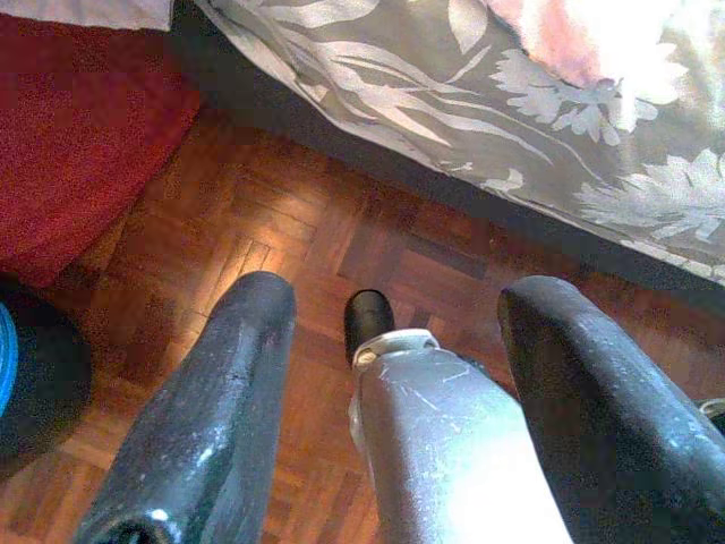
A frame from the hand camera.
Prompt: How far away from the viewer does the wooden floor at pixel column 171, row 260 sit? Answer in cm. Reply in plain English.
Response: 65.5 centimeters, roughly.

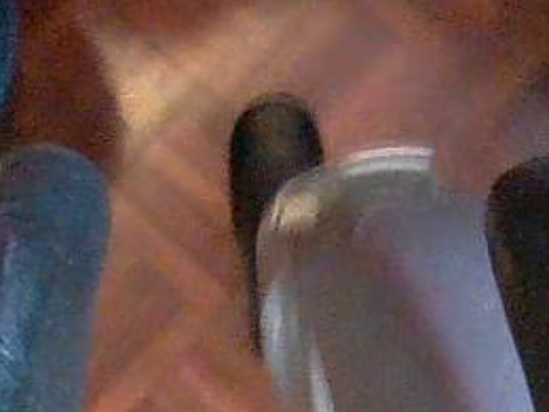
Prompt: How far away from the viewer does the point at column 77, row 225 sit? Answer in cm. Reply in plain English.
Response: 8.3 centimeters, roughly.

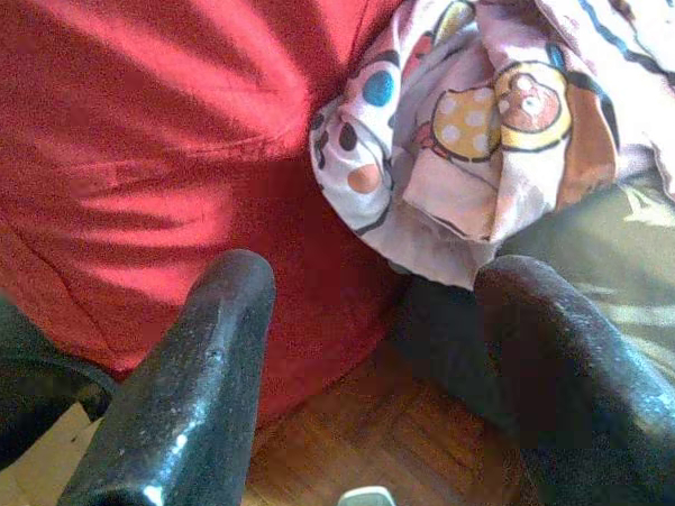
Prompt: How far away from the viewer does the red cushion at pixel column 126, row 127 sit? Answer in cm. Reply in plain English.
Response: 24.2 centimeters, roughly.

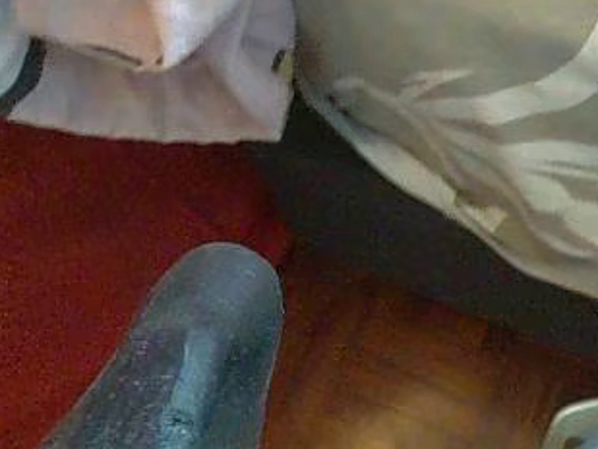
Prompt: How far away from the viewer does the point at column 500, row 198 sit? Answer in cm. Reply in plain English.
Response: 41.2 centimeters, roughly.

